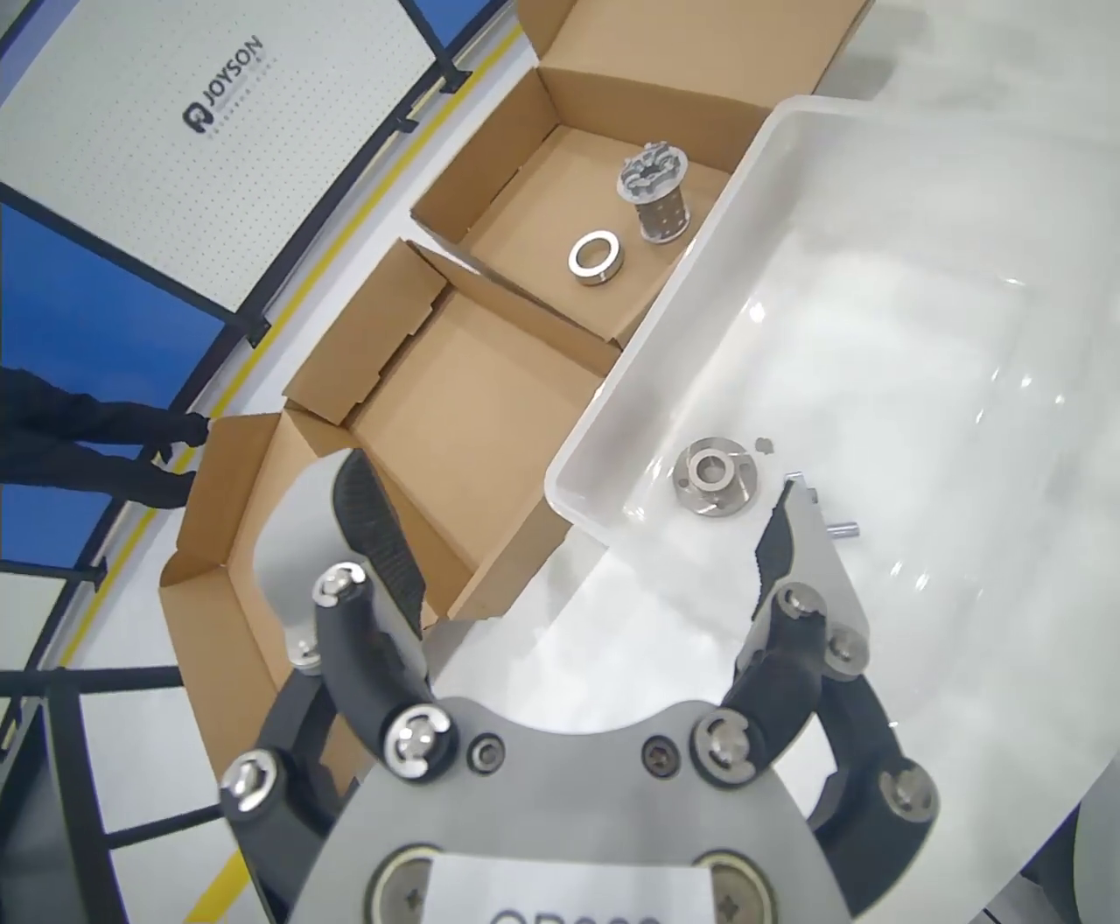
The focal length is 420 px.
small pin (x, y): (x=844, y=528)
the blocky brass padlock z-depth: No blocky brass padlock in view.
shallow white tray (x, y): (x=669, y=297)
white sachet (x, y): No white sachet visible.
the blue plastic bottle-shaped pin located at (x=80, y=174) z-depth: Can't see any blue plastic bottle-shaped pin.
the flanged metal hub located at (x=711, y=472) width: 56 mm.
